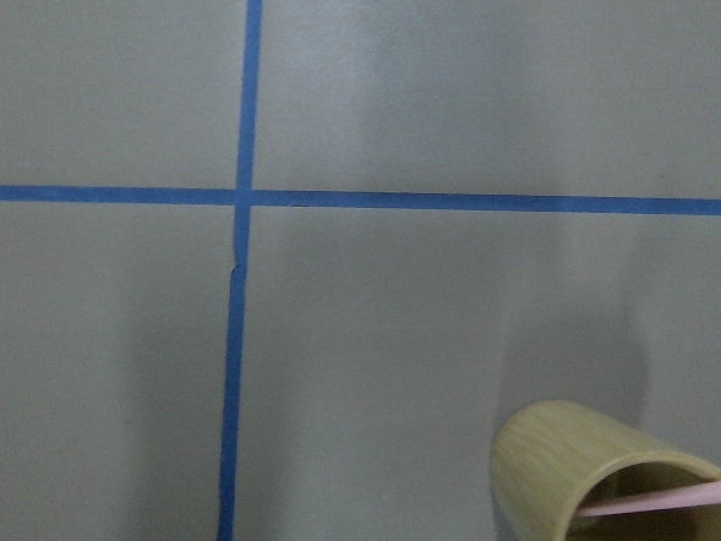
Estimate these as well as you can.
What's the depth to the pink chopstick seen at column 677, row 498 in centimetres? Answer in JSON.
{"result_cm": 23.3}
If I'm looking through this camera, how far away is the tan wooden cup seen at column 567, row 474 in centimetres? Answer in JSON.
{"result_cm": 24.5}
I'm wondering how far pixel column 348, row 89 is from the tan wooden cup seen at column 567, row 474. Measure in centimetres. Answer in JSON.
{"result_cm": 25.3}
i need the depth for pixel column 285, row 231
Measure in centimetres. Answer in JSON.
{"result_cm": 35.3}
What's the range from the camera to pixel column 348, row 89 in centimetres? Answer in JSON.
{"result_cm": 35.9}
How far off is pixel column 452, row 66 from whoever took this picture in centimetres? Answer in JSON.
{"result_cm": 35.9}
What distance is pixel column 405, row 315 from the camera at in centimetres? Answer in JSON.
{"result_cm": 34.8}
Tell me the distance from the viewpoint to pixel column 583, row 276. Measure in centimetres. Answer in JSON.
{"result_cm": 34.7}
